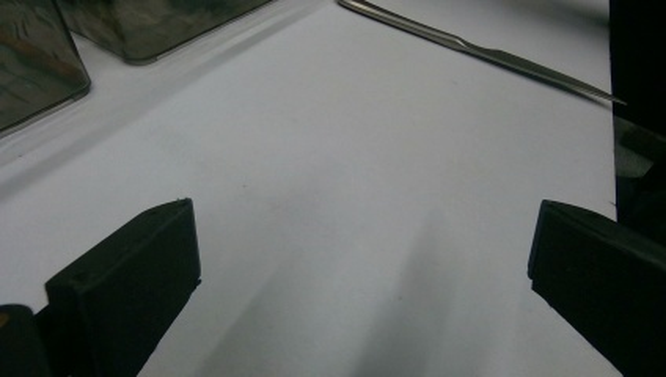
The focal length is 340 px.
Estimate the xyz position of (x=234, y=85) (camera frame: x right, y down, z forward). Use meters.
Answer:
(-0.056, -0.059, 0.195)

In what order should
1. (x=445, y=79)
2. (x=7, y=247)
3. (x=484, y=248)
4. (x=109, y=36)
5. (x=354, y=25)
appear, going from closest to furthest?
(x=7, y=247) → (x=484, y=248) → (x=109, y=36) → (x=445, y=79) → (x=354, y=25)

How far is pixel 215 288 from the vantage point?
0.123 meters

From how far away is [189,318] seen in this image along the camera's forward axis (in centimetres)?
11.5

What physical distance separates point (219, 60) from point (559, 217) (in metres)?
0.198

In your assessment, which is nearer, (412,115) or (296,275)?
(296,275)

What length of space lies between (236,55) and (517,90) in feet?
0.638

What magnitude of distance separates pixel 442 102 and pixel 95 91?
0.198 metres

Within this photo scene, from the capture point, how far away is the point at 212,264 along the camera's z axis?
12.8 centimetres

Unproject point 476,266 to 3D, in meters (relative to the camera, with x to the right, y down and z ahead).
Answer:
(0.061, 0.033, 0.146)

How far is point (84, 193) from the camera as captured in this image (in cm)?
13.8

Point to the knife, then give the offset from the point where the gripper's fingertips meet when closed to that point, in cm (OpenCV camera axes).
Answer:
(486, 52), offset (10.6, -11.1, 14.3)

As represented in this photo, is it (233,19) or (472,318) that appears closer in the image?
(472,318)

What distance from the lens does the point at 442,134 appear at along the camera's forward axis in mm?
198

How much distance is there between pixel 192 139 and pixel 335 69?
0.104 m

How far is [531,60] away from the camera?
10.81 inches

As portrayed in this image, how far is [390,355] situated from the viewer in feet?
0.386

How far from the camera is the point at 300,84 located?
0.676 feet
